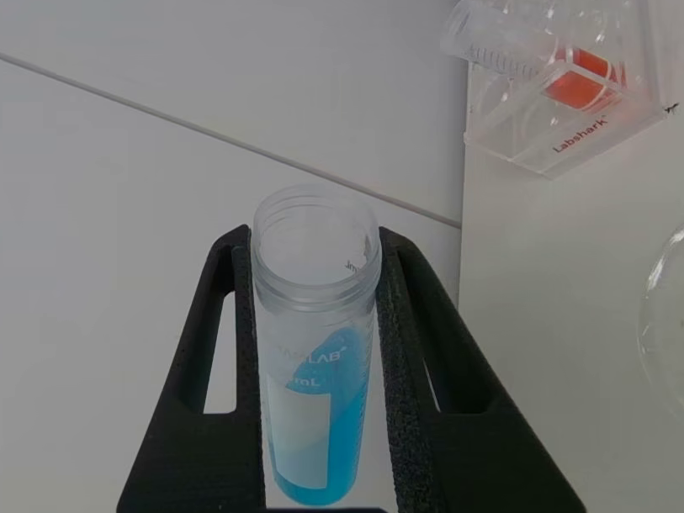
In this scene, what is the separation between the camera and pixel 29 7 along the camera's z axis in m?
0.367

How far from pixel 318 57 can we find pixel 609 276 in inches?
11.25

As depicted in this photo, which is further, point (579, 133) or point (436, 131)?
point (436, 131)

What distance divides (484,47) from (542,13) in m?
0.061

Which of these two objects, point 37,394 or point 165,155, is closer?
point 37,394

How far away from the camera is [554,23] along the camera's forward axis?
334 millimetres

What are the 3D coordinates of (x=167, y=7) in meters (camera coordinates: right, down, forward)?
(-0.139, -0.198, 0.418)

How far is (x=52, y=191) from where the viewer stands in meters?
0.340

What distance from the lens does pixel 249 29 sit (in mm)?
447

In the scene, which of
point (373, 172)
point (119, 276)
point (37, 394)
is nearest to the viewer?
point (37, 394)

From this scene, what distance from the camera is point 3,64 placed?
347mm

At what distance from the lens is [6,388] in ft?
0.964

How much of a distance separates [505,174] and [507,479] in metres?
0.411

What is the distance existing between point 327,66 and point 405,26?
0.110 metres

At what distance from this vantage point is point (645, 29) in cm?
35.6

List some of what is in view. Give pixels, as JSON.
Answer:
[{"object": "blue-filled test tube", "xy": [313, 345]}]

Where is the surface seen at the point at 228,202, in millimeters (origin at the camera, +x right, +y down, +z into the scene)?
(-85, -40, 395)

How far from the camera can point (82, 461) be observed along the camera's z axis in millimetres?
301
